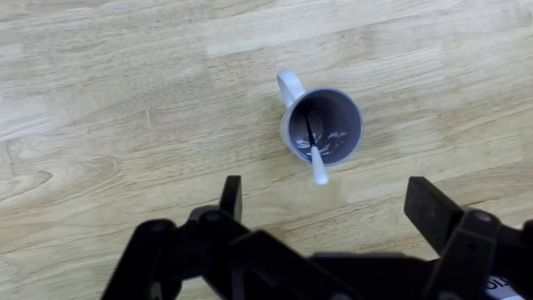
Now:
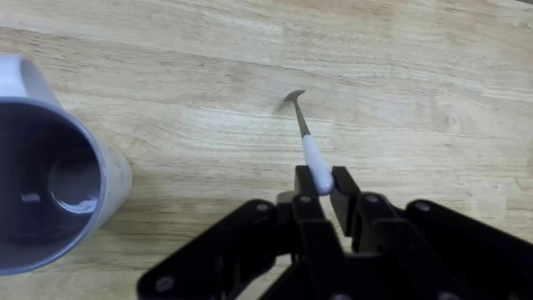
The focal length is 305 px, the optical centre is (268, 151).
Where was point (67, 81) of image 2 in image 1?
[272, 74]
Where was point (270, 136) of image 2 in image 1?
[398, 70]
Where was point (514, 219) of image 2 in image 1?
out of view
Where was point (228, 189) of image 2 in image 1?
[380, 112]
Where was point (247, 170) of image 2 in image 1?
[388, 97]
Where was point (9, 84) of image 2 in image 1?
[296, 84]
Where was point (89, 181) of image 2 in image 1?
[303, 128]
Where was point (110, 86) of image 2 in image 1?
[295, 69]
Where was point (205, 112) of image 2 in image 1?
[353, 67]
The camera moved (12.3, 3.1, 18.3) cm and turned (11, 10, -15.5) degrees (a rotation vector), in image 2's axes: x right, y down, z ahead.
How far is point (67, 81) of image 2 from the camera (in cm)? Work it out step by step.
In image 1: (272, 74)
Lens distortion: small
Corrected for the turn = (272, 74) rotated by (-11, -10, 15.5) degrees = (232, 130)
Parallax in x = 232 − 67 = 165 px
Pixels from centre = 232 − 268 = -36 px
Depth = (focal length × move right − pixels from centre × move ahead) / parallax = (305 × 12.3 − (-36) × 18.3) / 165 = (3751.5 − (-658.8)) / 165 = 4410.3 / 165 = 26.7 cm
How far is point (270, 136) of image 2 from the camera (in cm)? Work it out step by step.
In image 1: (398, 70)
Lens distortion: small
Corrected for the turn = (398, 70) rotated by (-11, -10, 15.5) degrees = (345, 160)
Parallax in x = 345 − 270 = 75 px
Pixels from centre = 345 − 268 = 77 px
Depth = (focal length × move right − pixels from centre × move ahead) / parallax = (305 × 12.3 − 77 × 18.3) / 75 = (3751.5 − 1409.1) / 75 = 2342.4 / 75 = 31.2 cm
